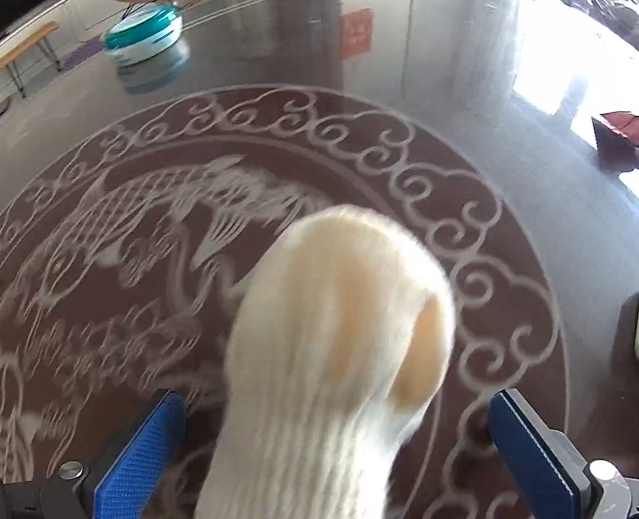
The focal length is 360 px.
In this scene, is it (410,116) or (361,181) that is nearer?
(361,181)

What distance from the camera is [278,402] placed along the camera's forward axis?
0.281 ft

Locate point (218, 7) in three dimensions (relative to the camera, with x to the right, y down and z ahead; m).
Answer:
(-0.113, -0.277, 0.313)

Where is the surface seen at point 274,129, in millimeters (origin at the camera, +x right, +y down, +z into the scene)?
(-25, -70, 185)

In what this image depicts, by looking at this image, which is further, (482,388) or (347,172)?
(347,172)

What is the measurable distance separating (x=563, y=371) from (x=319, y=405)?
98 millimetres

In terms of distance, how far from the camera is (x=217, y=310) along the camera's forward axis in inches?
5.31

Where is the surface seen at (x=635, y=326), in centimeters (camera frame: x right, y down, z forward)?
(14.4, 2.8, 11.5)

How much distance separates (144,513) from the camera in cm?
9.5

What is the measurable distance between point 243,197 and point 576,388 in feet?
0.54

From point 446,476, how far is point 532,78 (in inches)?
10.45

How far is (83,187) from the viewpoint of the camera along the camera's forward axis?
18.0cm

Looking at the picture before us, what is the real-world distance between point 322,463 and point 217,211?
11.8 centimetres

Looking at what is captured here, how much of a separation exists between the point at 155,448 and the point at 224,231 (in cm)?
9.4

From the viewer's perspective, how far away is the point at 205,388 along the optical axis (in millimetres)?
119

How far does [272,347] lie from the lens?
0.09m

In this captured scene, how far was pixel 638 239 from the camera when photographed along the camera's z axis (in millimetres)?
137

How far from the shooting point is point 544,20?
0.946 feet

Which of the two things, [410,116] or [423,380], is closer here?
[423,380]

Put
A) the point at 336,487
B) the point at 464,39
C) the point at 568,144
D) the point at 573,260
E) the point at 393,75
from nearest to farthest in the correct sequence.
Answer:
the point at 336,487
the point at 573,260
the point at 568,144
the point at 393,75
the point at 464,39

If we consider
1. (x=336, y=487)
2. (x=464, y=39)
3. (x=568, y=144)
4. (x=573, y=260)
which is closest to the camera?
(x=336, y=487)

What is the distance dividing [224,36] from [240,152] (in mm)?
167

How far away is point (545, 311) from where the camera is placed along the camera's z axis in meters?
0.12
